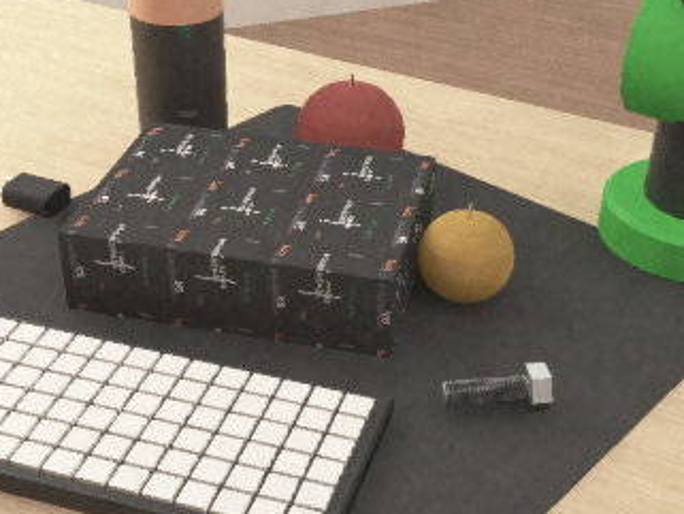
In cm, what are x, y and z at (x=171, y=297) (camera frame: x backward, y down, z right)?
(-71.2, 2.6, -10.7)

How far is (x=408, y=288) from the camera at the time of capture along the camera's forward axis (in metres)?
0.746

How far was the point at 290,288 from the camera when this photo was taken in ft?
2.257

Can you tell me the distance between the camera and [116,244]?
70.0 centimetres

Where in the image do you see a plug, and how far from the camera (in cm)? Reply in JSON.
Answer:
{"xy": [35, 195], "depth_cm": 82.5}

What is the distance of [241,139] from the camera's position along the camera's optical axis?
81.7cm

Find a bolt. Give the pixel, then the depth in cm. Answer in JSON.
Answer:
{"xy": [501, 391], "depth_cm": 64.9}

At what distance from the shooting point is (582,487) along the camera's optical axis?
1.996ft

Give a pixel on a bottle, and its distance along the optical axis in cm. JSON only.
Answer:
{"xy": [177, 22], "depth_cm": 82.4}

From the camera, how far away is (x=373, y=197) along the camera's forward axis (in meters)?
0.751

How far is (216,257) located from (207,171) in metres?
0.106

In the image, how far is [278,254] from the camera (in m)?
0.689

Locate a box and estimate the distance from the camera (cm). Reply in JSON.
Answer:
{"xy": [252, 237], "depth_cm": 70.5}

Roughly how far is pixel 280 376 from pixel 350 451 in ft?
0.258

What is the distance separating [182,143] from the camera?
810 mm

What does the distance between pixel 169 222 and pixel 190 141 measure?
11.3cm

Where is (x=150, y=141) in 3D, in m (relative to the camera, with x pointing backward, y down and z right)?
(-0.811, -0.081, -0.136)
